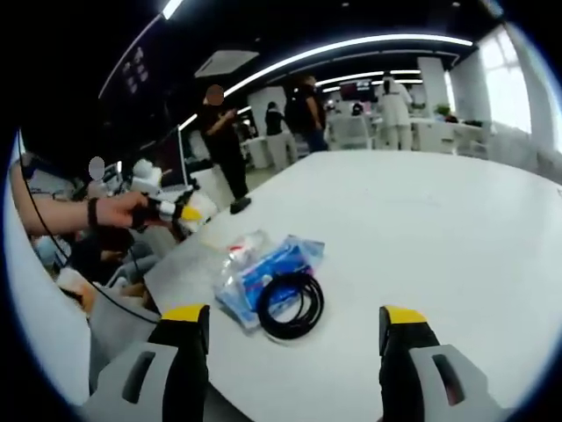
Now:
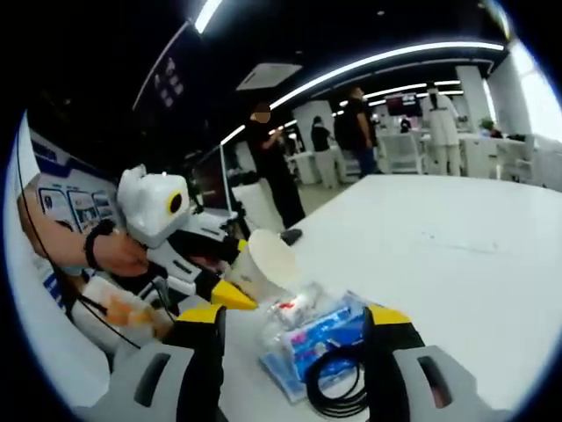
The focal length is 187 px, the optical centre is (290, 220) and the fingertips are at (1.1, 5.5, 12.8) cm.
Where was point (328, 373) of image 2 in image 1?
[277, 300]
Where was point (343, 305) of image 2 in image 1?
[284, 244]
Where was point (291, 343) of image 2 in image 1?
[242, 279]
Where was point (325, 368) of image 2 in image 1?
[273, 297]
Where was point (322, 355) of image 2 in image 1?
[268, 284]
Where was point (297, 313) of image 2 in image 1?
[245, 253]
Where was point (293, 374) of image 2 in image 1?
[246, 305]
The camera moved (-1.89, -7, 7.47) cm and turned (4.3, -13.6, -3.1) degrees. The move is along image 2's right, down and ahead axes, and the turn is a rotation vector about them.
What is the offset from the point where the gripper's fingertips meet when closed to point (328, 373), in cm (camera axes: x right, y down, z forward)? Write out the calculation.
Same point in image 1: (277, 300)
Lens distortion: too large to triangulate
Depth by eye ≈ 20.1 cm
Right of the camera ≈ 5.7 cm
Down from the camera ≈ 22.3 cm
Offset = (right, down, depth) - fingertips = (5.7, 22.3, 20.1) - (1.1, 5.5, 12.8) = (4.6, 16.8, 7.3) cm
Would the fingertips close on that exact spot? no
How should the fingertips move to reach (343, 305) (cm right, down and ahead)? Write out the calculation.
Same point in image 1: (284, 244)
Lens distortion: too large to triangulate
Depth by eye ≈ 30.4 cm
Right of the camera ≈ 9.7 cm
Down from the camera ≈ 15.4 cm
Offset = (right, down, depth) - fingertips = (9.7, 15.4, 30.4) - (1.1, 5.5, 12.8) = (8.6, 9.9, 17.6) cm
Would the fingertips close on that exact spot? no
